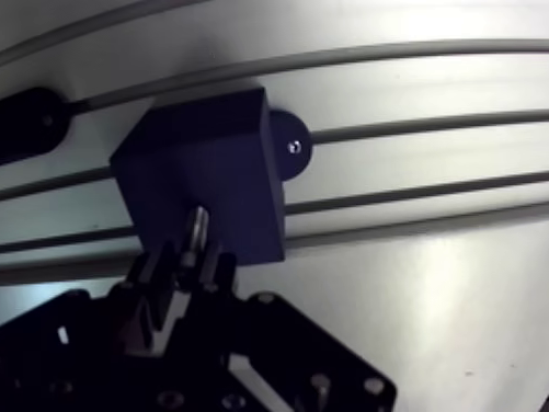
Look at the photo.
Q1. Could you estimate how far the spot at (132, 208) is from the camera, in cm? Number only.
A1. 20.3

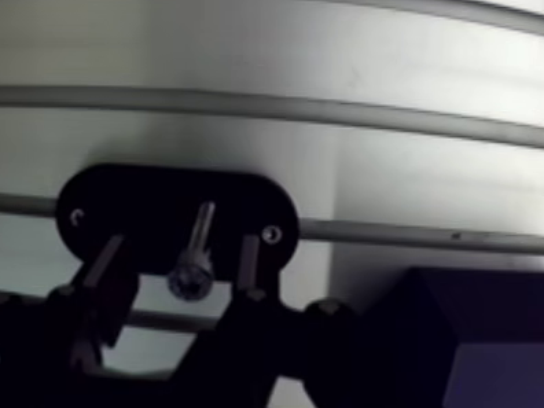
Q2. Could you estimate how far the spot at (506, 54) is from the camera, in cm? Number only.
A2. 20.2

